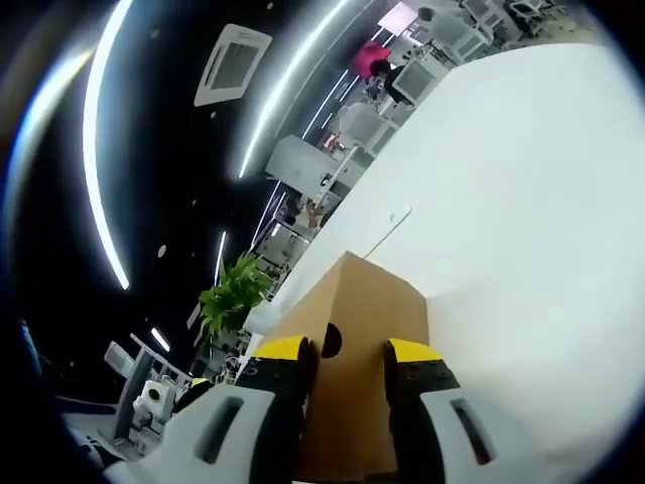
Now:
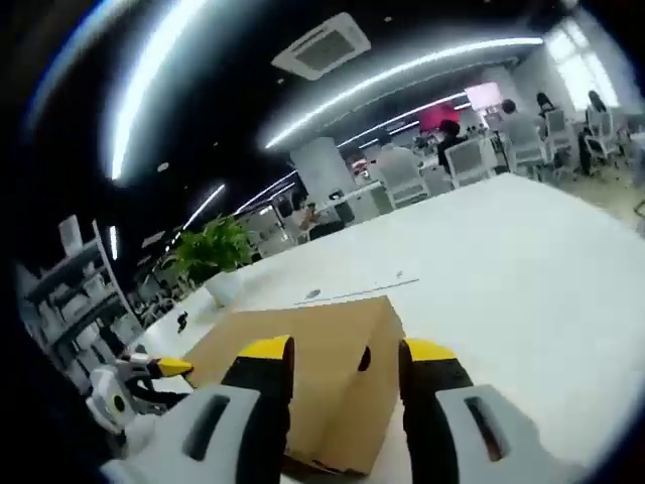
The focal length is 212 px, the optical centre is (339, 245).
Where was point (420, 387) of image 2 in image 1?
on the gripper
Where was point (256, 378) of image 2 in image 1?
on the gripper
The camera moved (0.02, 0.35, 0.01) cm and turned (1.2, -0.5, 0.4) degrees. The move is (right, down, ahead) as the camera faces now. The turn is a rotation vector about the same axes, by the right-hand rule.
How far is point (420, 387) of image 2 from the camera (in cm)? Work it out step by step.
Same point in image 1: it moves with the camera, so can't triangulate
Depth by eye ≈ 6.0 cm
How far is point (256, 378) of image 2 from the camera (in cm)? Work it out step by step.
Same point in image 1: it moves with the camera, so can't triangulate
Depth by eye ≈ 6.6 cm
